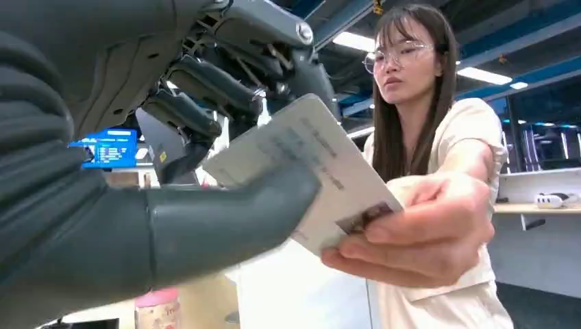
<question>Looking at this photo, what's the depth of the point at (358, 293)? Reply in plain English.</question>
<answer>I'd say 16.1 in.</answer>
